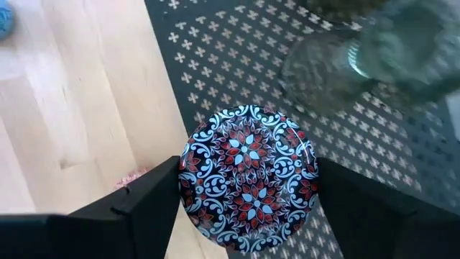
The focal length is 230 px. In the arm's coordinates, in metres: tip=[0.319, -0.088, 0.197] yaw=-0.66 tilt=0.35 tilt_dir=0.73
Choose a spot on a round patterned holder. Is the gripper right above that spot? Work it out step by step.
Round patterned holder: pixel (247, 176)
Where the gripper would land: (251, 167)
Gap right in the picture: about -0.004 m
Gap up in the picture: about -0.002 m
Picture right, in the arm's axes = (cos(yaw), sin(yaw)) = (cos(-0.66), sin(-0.66)) = (0.790, -0.613)
Picture up, in the arm's axes = (-sin(yaw), cos(yaw)) = (0.613, 0.790)
Move = gap right * picture right + gap up * picture up = -0.004 * (0.790, -0.613) + (-0.002) * (0.613, 0.790) = (-0.004, 0.001) m
New position = tip + move = (0.319, -0.088) + (-0.004, 0.001) = (0.315, -0.087) m
Distance to move = sqrt((-0.004)^2 + 0.001^2) = 0.004 m
Lined up (within 0.02 m)? 0.004 < 0.02, so yes
